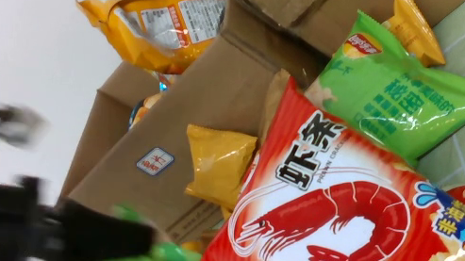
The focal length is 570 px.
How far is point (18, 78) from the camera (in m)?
0.752
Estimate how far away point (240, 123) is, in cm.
53.9
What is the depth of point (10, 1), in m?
0.688
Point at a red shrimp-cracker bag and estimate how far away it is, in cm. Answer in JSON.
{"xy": [336, 223], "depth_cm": 33.7}
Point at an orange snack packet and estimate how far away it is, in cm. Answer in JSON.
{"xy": [159, 30], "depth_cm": 53.2}
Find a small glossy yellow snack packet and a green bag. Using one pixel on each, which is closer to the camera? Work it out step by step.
Small glossy yellow snack packet: at (406, 25), depth ≈ 47.6 cm
Green bag: at (406, 106), depth ≈ 41.3 cm
Comparison: 41.3 < 47.6
Closer to the camera: green bag
